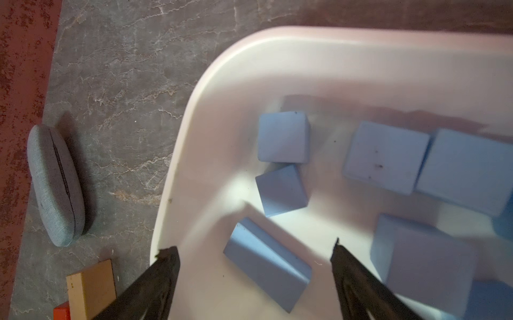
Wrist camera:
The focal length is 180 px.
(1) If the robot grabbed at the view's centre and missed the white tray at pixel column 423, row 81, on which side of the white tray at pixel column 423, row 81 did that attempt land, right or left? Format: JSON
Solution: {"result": "left"}
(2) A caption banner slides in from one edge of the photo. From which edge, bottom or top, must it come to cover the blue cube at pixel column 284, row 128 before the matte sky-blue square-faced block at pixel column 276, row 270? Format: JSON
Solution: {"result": "top"}
